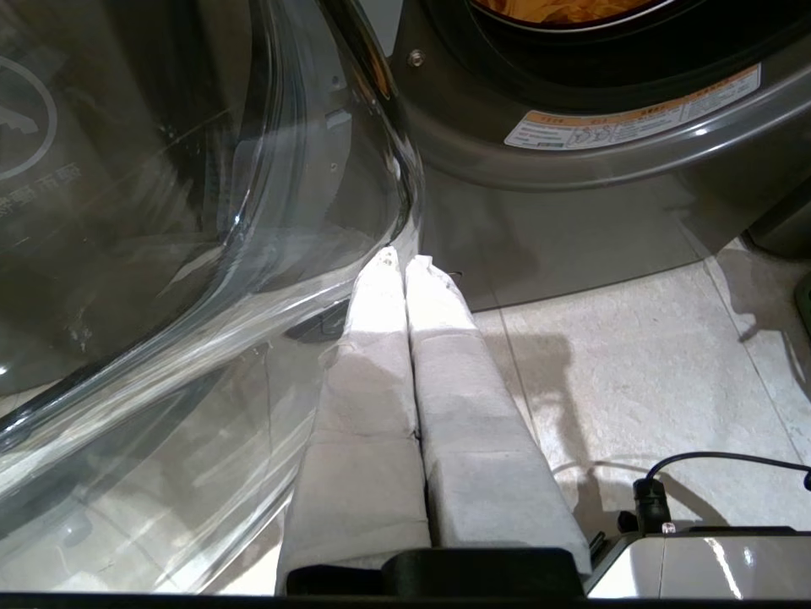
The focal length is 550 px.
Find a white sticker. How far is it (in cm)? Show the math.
Location: (544, 132)
Endpoints: (504, 142), (756, 90)
Size in pixels = sqrt((756 - 504)**2 + (142 - 90)**2) = 257 px
Actual size ~ 25.4 cm
Depth = focal length * actual size / size in pixels = 550 * 25.4 / 257 = 54.4 cm
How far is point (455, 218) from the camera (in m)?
0.571
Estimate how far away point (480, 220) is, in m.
0.582
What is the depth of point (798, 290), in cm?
81.4
